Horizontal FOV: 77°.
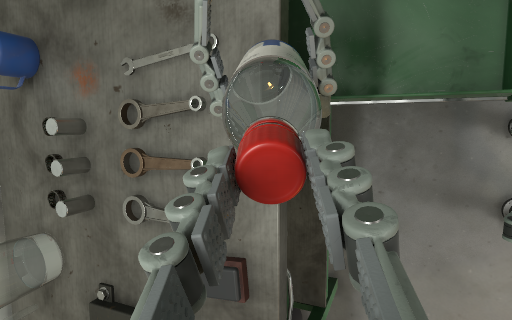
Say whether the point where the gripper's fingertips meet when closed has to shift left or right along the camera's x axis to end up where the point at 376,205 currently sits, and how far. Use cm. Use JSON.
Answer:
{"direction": "right", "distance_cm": 2.8}

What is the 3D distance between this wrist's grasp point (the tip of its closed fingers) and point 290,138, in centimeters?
2.0

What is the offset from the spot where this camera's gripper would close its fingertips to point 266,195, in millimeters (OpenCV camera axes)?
(-2, 10, 4)

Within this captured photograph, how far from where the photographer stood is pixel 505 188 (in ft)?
3.580

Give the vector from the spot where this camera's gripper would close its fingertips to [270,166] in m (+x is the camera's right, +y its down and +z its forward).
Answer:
(0.000, -0.004, -0.003)

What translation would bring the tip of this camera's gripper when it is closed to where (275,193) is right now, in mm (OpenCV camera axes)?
(2, 8, 3)

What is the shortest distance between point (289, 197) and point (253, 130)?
0.037 meters

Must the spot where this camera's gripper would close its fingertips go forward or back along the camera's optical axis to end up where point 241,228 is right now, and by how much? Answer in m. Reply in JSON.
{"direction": "forward", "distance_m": 0.331}

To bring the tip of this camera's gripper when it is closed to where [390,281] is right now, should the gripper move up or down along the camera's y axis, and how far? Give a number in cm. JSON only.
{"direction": "down", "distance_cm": 1.9}

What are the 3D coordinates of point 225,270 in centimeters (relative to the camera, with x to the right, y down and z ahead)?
(-4.4, 15.8, 46.4)

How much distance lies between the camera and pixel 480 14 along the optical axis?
0.464 meters

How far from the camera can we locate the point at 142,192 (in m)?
0.550

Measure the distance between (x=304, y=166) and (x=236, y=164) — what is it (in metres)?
0.031

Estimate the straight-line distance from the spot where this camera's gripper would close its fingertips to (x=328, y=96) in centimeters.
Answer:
14.6

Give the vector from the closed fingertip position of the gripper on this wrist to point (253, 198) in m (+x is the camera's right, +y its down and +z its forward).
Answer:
(-0.008, 0.011, 0.005)

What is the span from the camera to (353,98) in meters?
0.469

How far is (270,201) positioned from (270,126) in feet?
0.119

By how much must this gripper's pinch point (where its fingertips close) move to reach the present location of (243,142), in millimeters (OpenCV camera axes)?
(-13, -16, 6)

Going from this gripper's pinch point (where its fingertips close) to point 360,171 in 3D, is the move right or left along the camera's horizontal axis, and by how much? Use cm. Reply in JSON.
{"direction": "right", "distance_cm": 2.9}

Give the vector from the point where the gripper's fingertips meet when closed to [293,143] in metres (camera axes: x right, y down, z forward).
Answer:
(0.010, -0.015, -0.002)
